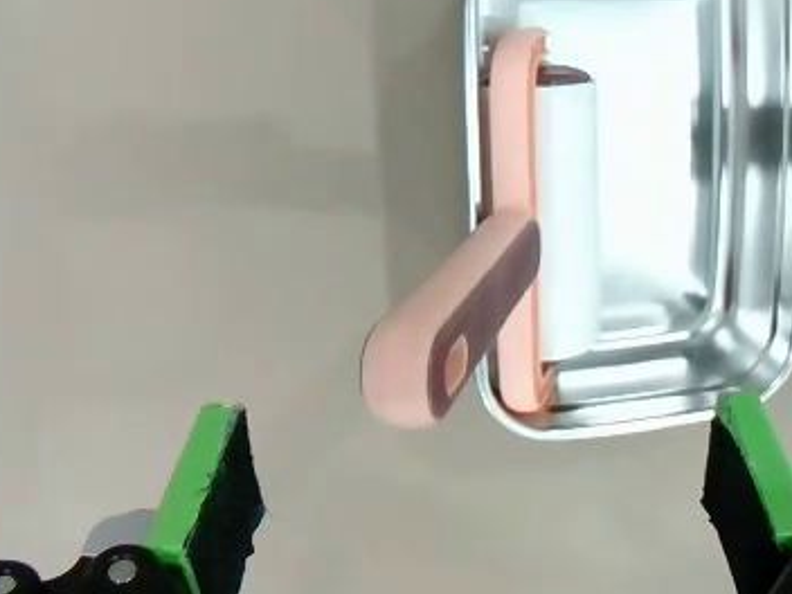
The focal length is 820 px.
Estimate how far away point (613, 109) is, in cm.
32.4
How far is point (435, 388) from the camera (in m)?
0.17
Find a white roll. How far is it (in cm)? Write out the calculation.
Pixel: (568, 158)
Edge pixels: (565, 68), (570, 356)
Size in pixels = √((570 - 565)² + (356 - 68)²) = 288 px
True size ≈ 10.3 cm
Depth = focal length · true size / size in pixels = 820 · 10.3 / 288 = 29.3 cm
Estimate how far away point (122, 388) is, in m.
0.32
